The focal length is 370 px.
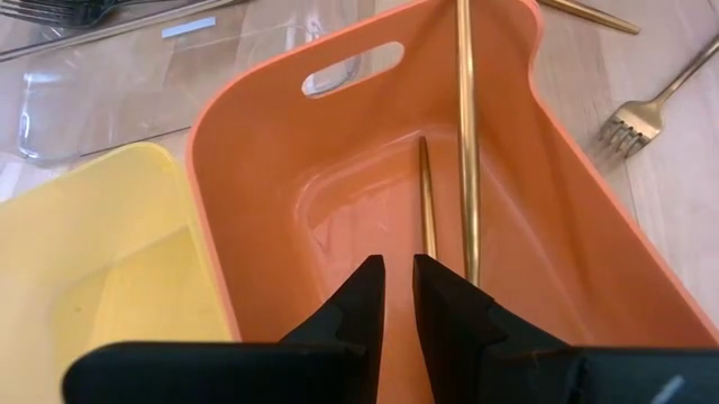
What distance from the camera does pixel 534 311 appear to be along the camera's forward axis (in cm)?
17.1

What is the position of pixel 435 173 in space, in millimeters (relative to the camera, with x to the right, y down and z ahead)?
(39, -18, 199)

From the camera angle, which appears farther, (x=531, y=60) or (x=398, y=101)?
(x=398, y=101)

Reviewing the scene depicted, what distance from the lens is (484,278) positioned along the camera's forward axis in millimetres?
178

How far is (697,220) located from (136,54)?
1.161 ft

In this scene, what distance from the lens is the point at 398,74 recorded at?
171mm

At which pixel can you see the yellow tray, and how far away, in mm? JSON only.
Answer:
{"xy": [67, 258], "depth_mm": 178}

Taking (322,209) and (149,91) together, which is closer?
(322,209)

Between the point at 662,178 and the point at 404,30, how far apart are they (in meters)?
0.154

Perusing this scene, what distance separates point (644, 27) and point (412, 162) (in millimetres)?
168

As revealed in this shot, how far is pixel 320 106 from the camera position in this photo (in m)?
0.169

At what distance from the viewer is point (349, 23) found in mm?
244

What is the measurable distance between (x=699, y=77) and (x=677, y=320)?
156mm

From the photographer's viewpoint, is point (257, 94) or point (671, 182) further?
point (671, 182)

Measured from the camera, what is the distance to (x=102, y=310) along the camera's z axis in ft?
0.634

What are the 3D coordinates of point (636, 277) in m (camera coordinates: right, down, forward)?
(0.106, 0.028, 0.140)

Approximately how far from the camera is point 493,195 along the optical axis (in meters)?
0.192

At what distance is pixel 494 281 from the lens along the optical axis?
17.8 cm
